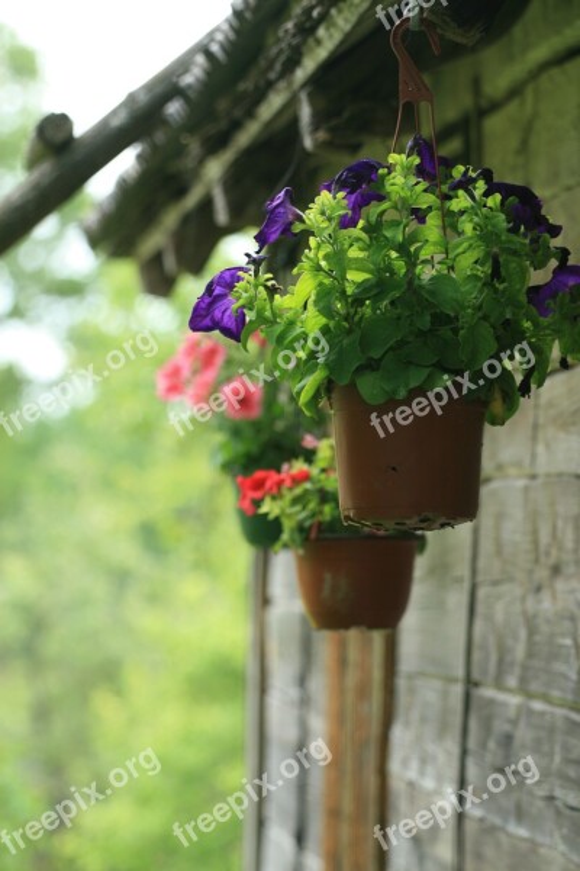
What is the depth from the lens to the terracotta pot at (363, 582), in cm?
611.3
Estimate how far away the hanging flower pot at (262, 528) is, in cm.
752.7
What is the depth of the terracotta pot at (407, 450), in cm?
448.8
